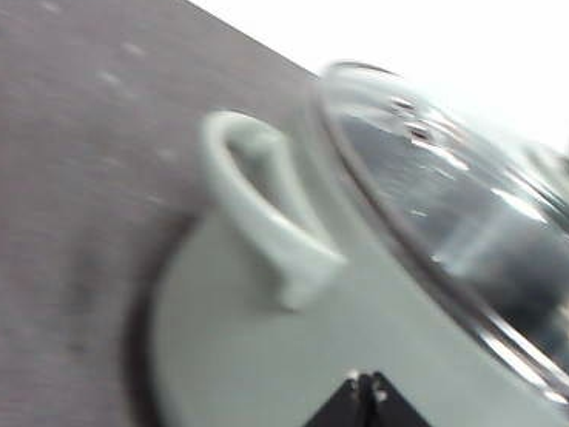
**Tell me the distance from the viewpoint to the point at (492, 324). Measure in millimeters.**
185

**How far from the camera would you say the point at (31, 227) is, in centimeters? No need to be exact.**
34

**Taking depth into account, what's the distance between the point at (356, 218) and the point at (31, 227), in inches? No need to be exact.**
7

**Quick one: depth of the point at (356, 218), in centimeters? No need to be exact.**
21

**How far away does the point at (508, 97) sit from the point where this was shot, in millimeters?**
865

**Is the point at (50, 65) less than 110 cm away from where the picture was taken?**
Yep

